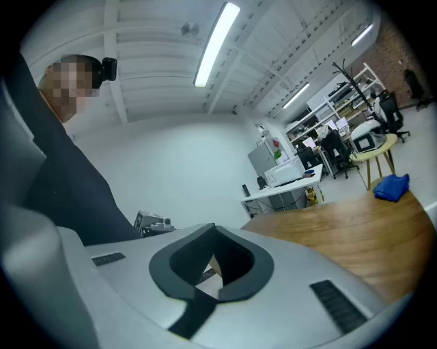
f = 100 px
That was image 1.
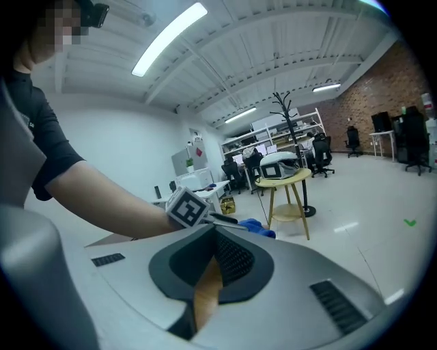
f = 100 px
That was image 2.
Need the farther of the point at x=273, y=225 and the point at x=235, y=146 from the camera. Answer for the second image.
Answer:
point at x=235, y=146
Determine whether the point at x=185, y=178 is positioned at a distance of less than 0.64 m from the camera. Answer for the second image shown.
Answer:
No.
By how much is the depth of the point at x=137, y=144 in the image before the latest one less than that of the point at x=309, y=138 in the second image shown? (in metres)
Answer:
1.10
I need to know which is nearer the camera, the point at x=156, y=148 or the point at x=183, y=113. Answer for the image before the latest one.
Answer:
point at x=156, y=148
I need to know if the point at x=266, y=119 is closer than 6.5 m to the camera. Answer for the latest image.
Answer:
Yes.
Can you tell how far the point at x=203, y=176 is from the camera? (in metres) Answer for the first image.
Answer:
1.60
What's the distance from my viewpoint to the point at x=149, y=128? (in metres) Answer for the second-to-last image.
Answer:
1.54
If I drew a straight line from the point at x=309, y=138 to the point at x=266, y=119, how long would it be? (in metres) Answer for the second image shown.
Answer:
2.10
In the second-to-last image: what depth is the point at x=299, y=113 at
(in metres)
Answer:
3.55
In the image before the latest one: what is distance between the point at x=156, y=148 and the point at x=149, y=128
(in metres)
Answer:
0.45
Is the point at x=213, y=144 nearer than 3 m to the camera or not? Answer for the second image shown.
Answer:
No.
